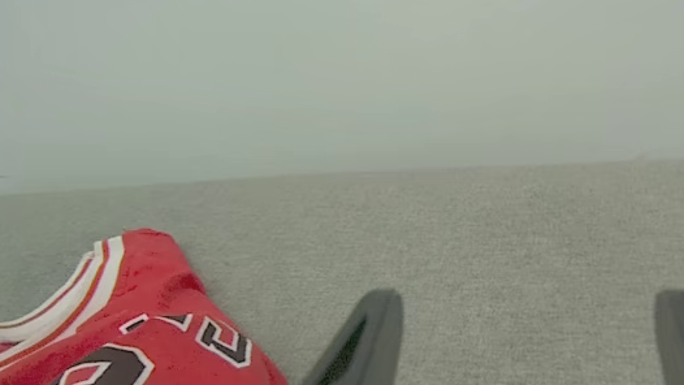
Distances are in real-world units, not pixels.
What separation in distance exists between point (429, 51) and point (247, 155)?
24.7cm

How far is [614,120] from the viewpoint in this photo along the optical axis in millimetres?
583

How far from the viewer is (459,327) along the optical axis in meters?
0.307

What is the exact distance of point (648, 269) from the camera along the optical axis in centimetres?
30.6

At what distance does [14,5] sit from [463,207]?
561mm

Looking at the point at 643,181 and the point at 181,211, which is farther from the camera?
the point at 181,211

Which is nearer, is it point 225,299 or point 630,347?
point 630,347

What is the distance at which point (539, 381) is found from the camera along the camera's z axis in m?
0.262

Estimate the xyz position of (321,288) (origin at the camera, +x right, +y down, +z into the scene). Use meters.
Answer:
(-0.011, 0.054, 0.371)

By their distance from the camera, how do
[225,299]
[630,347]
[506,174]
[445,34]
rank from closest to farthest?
[630,347]
[225,299]
[506,174]
[445,34]

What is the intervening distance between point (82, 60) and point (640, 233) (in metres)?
0.628

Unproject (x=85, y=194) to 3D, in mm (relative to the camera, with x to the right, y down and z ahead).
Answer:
(-213, 4, 620)

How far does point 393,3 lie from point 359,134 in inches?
5.58

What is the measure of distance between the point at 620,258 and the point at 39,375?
0.285m

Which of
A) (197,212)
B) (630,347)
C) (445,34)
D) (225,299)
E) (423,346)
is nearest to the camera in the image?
(630,347)

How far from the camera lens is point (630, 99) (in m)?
0.567

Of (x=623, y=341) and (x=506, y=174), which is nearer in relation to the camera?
(x=623, y=341)

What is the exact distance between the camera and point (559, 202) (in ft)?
1.296

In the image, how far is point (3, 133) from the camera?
86.7 cm

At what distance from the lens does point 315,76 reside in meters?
0.678

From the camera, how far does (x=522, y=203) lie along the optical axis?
403 mm

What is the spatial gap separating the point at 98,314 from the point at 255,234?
11.2cm

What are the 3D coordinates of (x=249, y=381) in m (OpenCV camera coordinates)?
(-0.038, 0.079, 0.277)
